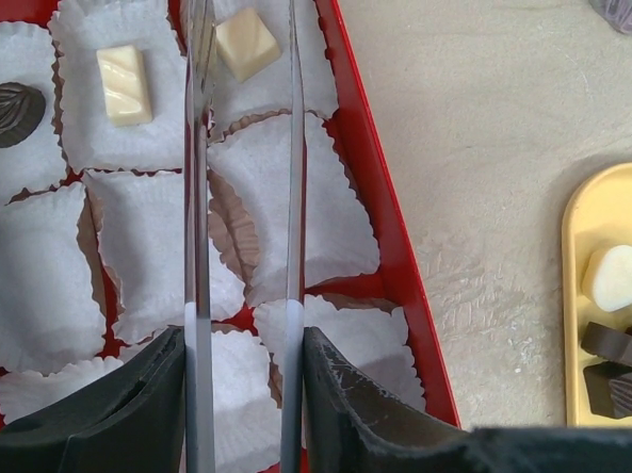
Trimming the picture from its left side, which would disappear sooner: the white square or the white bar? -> The white bar.
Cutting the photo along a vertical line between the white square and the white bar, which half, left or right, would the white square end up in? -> Right.
